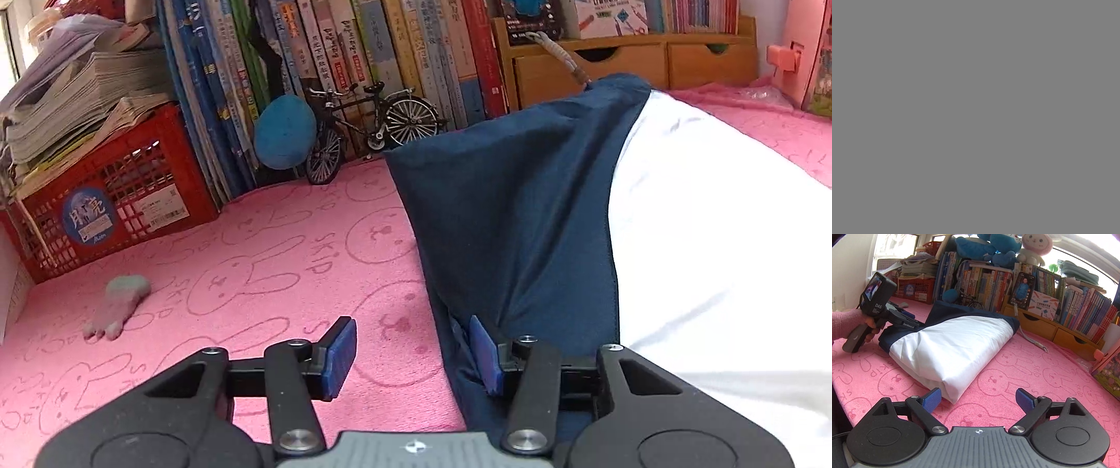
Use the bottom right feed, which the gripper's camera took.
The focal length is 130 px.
Taking depth into account, what's the distance between pixel 910,350 and pixel 952,311? 18.7 cm
Relative to the camera, is pixel 1005,422 farther off than the pink bunny-print cloth at 1011,377? Answer yes or no. no
Camera-to-pixel 952,311 range? 34.4 cm
Tell me the distance between the camera and pixel 938,420. 16.3 cm
How far away from the viewer does pixel 948,245 sit? 48.6 cm
